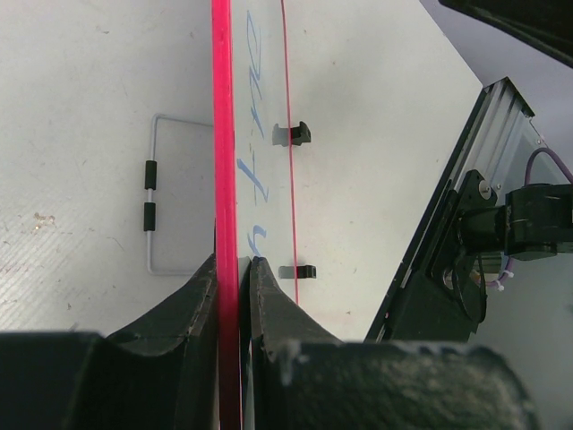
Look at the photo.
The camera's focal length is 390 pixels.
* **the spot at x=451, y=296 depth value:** 55.2 centimetres
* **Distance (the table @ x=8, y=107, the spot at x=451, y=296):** 55.9 centimetres
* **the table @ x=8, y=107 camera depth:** 29.8 centimetres
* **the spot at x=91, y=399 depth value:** 3.8 centimetres
